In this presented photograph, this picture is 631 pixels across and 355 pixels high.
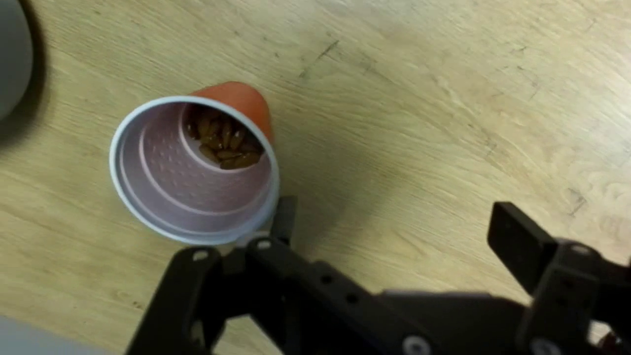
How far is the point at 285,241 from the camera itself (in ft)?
0.415

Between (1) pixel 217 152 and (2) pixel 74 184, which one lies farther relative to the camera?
(2) pixel 74 184

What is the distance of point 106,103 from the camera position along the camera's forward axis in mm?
311

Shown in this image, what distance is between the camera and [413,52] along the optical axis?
0.299 m

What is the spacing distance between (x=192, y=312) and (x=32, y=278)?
42.2 centimetres

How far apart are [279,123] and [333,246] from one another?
0.473 feet

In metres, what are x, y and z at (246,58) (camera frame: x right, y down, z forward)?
(-0.059, -0.098, 0.298)

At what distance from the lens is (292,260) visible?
10.6 centimetres

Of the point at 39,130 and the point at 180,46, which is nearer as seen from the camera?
the point at 180,46

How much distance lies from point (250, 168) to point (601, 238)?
1.238ft

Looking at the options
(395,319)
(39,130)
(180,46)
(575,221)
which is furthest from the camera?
(575,221)

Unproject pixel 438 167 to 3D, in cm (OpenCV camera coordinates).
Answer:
(11.5, -1.0, 34.6)

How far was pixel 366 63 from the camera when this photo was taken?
302 mm

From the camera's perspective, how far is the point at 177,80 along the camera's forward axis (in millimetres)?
304

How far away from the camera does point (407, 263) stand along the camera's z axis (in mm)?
395

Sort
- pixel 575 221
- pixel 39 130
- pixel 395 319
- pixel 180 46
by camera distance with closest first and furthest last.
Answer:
pixel 395 319
pixel 180 46
pixel 39 130
pixel 575 221

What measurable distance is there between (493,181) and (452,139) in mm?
64

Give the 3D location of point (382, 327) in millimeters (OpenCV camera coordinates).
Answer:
(13, 30, 73)

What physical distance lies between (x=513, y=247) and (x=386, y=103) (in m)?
0.201

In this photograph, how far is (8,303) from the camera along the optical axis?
1.338ft

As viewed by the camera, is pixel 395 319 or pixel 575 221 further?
pixel 575 221

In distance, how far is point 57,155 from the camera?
13.01 inches

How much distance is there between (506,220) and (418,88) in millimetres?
192
